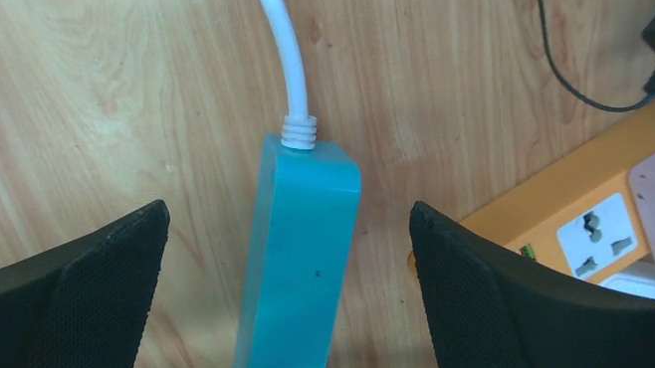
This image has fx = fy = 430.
**Question:** If a loop walks image rows from top to bottom, which of the orange strip at x=573, y=186 or the teal plastic socket strip at x=295, y=256 does it hit last?
**Answer:** the teal plastic socket strip

**Question:** The gripper is over the orange strip at x=573, y=186 and must go to the teal plastic socket strip at x=295, y=256. Which way across the image should it move, right or left?
**Answer:** left

**Question:** If air were blown at the orange strip at x=573, y=186 from the photo's middle outward, which way would the orange strip at x=573, y=186 be pushed, right or left?
**Answer:** right

